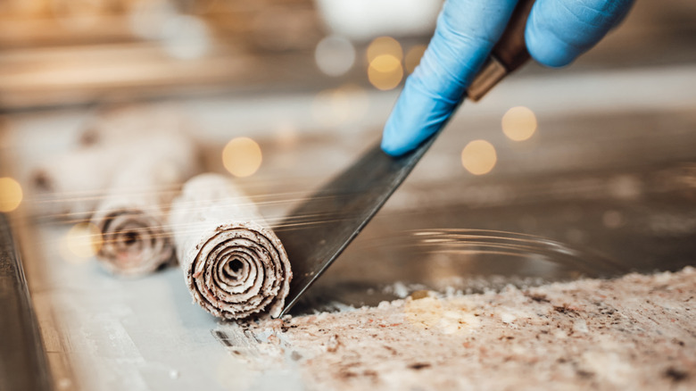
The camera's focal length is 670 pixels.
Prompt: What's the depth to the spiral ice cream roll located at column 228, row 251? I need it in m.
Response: 0.198 meters

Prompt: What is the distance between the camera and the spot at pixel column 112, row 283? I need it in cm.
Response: 23.5 centimeters

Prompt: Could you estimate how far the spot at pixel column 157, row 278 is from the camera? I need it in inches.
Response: 9.3 inches

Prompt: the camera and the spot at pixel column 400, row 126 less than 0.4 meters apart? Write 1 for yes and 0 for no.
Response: 1

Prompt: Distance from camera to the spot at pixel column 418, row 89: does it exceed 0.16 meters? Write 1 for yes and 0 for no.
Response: 1

